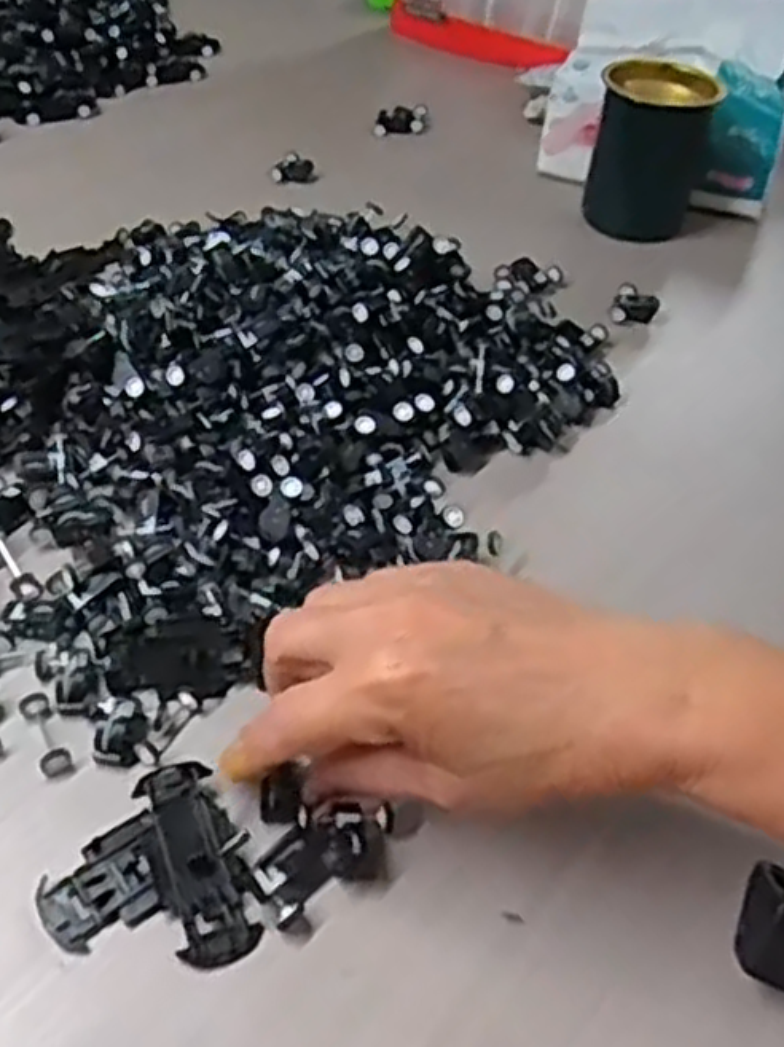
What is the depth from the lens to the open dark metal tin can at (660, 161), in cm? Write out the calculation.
Opposite edges: (666, 60), (636, 243)
Real size across the line of sight ≈ 12.6 cm
Apparent size = √((666 - 636)² + (243 - 60)²) = 185 px
Focal length ≈ 1070 px
Depth = focal length × real size / apparent size = 1070 × 12.6 / 185 = 72.9 cm
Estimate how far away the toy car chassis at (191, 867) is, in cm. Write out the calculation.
Opposite edges: (173, 764), (234, 963)
Real size across the line of sight ≈ 6.9 cm
Apparent size = √((234 - 173)² + (963 - 764)²) = 208 px
Depth = focal length × real size / apparent size = 1070 × 6.9 / 208 = 35.5 cm
